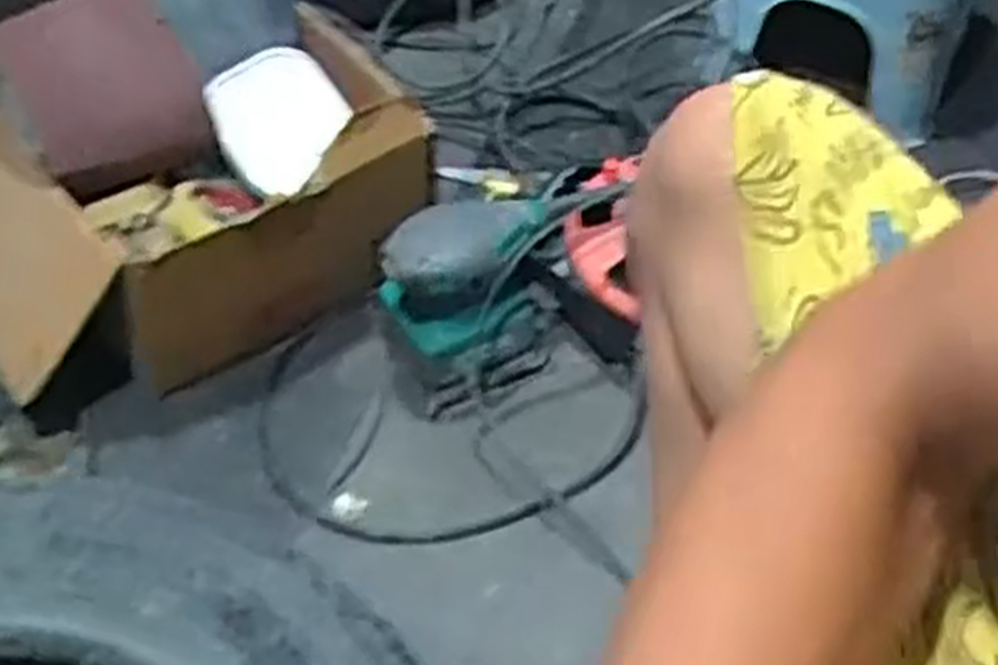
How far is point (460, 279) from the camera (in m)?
0.86
